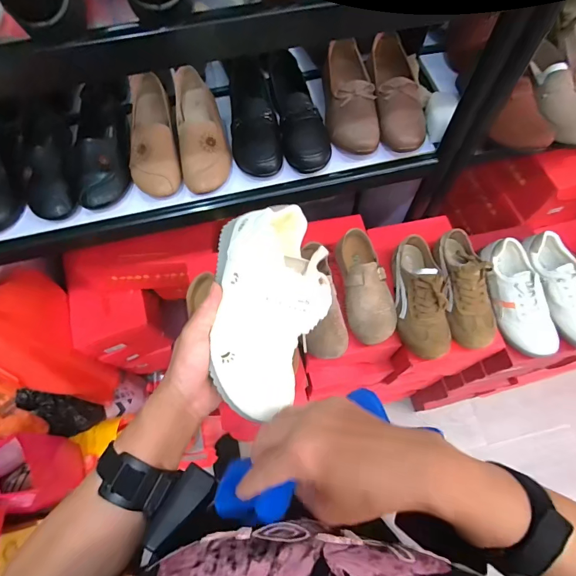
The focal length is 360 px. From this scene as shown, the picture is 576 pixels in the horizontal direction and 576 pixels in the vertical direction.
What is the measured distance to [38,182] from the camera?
57.8 centimetres

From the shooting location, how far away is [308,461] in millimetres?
233

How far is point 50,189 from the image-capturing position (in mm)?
583

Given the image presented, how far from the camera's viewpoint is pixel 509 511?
0.745 ft

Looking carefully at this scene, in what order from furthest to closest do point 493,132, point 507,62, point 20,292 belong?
1. point 20,292
2. point 493,132
3. point 507,62

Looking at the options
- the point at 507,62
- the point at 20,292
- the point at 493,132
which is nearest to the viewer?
the point at 507,62

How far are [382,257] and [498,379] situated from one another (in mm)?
525

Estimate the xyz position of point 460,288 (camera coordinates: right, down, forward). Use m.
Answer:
(0.316, 0.001, 0.654)

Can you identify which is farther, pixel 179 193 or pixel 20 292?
pixel 20 292

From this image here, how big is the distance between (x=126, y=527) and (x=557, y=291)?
2.509 ft

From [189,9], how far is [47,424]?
944 mm

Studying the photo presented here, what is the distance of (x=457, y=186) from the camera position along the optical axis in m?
1.009

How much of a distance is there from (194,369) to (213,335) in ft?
0.118

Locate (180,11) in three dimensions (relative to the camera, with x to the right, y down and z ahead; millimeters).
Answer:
(-112, -287, 370)

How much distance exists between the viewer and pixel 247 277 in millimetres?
367

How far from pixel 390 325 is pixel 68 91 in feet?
2.343

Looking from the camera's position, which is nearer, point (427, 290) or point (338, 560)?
point (338, 560)

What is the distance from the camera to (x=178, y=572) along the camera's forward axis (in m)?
0.194

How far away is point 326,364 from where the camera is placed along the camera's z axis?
2.498ft

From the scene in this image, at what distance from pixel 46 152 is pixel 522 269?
89.4 cm

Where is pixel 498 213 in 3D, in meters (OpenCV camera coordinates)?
(0.530, -0.189, 0.899)

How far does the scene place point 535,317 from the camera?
66.1 centimetres

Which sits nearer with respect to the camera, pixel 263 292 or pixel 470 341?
pixel 263 292
